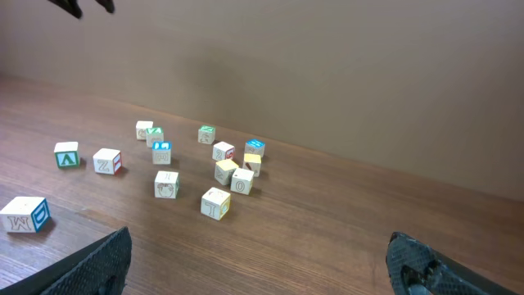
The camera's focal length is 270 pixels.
> If a scanner swept across the photo starting from its left edge, which would it reach first, the cream oval-marked cube near (242, 175) or the small wooden cube near (24, 214)?
[A] the small wooden cube
[B] the cream oval-marked cube
A
> If a robot asked for the item further left, in the camera's view, chose wrongly, which did it take, the cream oval-marked cube near (242, 175) or the small wooden cube near (24, 214)?
[A] the cream oval-marked cube
[B] the small wooden cube
A
> If the cream oval-marked cube near (242, 175) and the small wooden cube near (24, 214) swapped places, would the cream oval-marked cube near (242, 175) look bigger to the camera afterward?
[A] yes
[B] no
A
